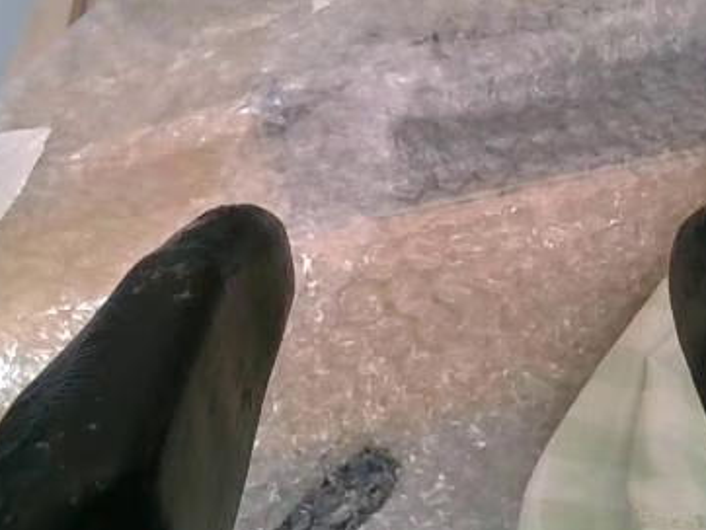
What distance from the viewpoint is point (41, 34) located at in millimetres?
321

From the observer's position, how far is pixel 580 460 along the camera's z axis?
19.9cm

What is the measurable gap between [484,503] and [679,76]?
0.139 m

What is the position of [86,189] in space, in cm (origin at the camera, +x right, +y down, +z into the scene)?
(-7.0, -2.0, 21.4)

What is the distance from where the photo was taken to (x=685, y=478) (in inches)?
7.17

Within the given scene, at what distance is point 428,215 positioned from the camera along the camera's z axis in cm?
20.5

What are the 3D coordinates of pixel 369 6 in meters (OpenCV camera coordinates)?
(0.005, -0.081, 0.242)

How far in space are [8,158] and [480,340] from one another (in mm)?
139

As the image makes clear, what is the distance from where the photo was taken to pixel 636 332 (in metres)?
0.193

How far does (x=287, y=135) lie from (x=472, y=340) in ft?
0.246

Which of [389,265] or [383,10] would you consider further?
[383,10]

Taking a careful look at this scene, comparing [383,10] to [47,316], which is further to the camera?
[383,10]

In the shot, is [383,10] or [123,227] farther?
[383,10]

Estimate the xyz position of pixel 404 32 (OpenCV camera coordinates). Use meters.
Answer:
(0.016, -0.072, 0.240)

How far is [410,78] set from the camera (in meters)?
0.227

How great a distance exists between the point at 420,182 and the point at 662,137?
0.073 m

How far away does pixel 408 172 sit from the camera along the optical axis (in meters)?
0.210

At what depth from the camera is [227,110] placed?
0.227 meters

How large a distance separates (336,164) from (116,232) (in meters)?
0.058

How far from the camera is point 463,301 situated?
203mm

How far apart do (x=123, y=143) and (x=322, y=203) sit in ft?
0.201
